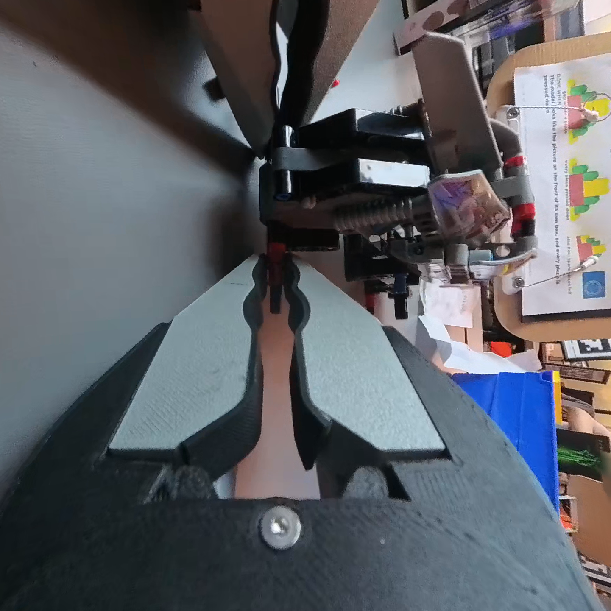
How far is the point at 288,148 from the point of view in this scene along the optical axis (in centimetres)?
11.0

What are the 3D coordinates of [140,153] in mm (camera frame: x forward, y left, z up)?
(104, 54, 49)

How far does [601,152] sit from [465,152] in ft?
1.352

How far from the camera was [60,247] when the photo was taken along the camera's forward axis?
0.085 m

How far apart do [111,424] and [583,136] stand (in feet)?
1.741

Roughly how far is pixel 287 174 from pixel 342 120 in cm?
2.5

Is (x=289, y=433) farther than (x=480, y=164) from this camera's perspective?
Yes

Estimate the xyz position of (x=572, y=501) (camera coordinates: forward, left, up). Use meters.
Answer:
(1.666, -1.168, -0.862)

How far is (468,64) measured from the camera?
103 millimetres

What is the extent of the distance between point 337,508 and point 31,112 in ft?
0.367

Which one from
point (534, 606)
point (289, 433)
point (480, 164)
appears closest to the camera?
point (534, 606)

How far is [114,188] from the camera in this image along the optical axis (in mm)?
97

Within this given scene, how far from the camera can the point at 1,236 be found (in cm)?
7.5

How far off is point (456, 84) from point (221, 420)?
0.117 meters

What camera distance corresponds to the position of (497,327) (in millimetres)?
688

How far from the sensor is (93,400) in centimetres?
7.0

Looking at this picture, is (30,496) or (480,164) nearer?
(30,496)

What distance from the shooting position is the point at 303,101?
0.124 metres

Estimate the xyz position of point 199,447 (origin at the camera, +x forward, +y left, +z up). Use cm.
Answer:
(6.5, 2.1, -2.7)

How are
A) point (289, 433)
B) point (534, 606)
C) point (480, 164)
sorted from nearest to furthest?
point (534, 606) < point (480, 164) < point (289, 433)

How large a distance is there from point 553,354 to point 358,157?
282.4cm

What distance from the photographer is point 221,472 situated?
0.241 ft
